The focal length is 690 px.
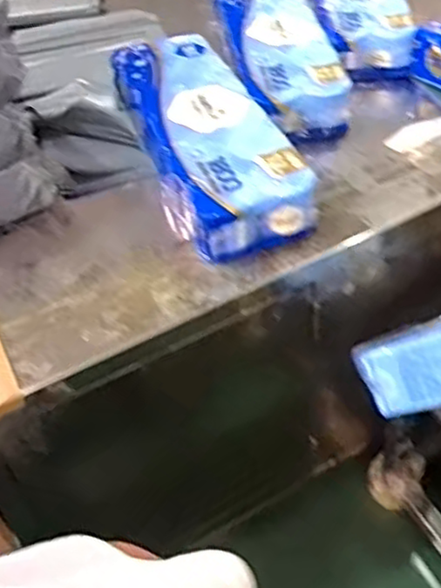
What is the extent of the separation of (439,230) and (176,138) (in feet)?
1.729

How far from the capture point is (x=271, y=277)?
1.136 m

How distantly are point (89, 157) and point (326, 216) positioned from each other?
571mm

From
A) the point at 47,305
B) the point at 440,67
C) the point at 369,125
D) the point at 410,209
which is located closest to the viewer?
the point at 47,305

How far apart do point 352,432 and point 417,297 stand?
1.405 feet

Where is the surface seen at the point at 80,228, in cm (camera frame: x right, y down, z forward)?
(-26.0, -12.7, 130.5)

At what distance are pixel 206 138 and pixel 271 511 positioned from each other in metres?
0.882

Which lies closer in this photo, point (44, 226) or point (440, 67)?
point (44, 226)

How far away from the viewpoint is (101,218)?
4.257 ft

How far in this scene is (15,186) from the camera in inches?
47.41

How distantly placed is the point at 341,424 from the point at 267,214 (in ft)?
2.715

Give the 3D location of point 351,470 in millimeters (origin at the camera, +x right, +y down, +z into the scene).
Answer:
(317, 412, 1705)

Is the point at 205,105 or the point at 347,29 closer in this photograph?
the point at 205,105

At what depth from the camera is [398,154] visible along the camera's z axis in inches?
51.14

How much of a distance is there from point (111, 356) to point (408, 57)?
98.6cm

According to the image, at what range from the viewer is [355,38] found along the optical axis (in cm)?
149.6

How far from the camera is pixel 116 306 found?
44.06 inches

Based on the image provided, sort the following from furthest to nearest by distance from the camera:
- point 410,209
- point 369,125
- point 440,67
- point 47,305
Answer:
point 369,125 > point 440,67 > point 410,209 > point 47,305

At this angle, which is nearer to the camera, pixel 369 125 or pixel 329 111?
pixel 329 111

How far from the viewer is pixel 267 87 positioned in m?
1.376

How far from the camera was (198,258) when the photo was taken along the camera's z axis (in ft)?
3.796

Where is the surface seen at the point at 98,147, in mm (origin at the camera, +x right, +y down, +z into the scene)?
(-262, -320, 1477)

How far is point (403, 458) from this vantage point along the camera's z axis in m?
1.654
